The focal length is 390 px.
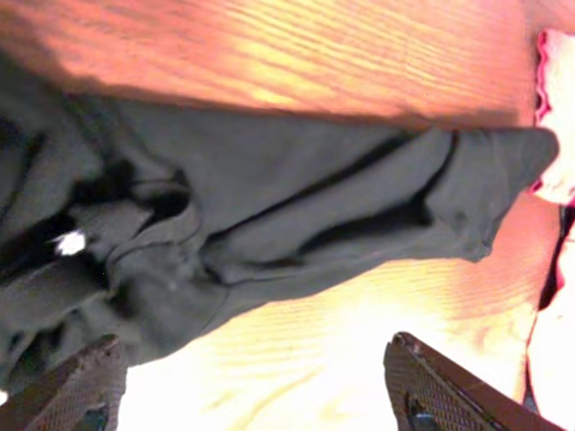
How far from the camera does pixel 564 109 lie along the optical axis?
1.674 feet

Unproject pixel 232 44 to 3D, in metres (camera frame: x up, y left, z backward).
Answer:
(0.112, 0.036, -0.252)

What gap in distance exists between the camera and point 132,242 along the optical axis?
190mm

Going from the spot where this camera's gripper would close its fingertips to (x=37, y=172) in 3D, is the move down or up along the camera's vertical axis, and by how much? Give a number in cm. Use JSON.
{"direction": "up", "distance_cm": 5.2}

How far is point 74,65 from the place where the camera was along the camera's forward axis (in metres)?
0.201

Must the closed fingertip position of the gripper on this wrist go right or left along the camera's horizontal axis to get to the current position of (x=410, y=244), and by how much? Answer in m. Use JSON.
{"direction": "right", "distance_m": 0.103}

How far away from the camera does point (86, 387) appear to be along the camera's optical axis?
0.073 metres

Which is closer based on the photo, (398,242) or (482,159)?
(398,242)

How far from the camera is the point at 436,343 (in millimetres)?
440

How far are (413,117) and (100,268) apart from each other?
0.981 ft

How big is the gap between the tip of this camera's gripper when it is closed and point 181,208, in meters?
0.118

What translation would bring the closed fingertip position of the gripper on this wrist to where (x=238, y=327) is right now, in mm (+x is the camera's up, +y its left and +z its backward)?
(-50, 28, -193)

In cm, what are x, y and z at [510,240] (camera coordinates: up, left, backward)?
(-3.0, -27.4, -49.9)

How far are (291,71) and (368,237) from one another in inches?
5.26

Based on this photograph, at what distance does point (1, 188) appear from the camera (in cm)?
15.5

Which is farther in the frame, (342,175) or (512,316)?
(512,316)

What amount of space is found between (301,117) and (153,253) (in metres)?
0.142

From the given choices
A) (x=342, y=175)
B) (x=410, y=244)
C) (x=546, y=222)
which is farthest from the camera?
(x=546, y=222)

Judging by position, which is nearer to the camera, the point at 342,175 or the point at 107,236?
the point at 107,236

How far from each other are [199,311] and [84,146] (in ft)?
0.344

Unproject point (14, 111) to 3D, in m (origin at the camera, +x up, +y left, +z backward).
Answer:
(0.046, 0.120, -0.161)

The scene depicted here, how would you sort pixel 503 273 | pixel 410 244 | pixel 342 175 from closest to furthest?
1. pixel 342 175
2. pixel 410 244
3. pixel 503 273

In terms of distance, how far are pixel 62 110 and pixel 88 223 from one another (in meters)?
0.053

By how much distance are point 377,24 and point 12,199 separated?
0.963 ft

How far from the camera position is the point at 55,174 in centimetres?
16.5

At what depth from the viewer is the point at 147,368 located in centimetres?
25.1

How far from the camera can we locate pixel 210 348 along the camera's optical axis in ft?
0.906
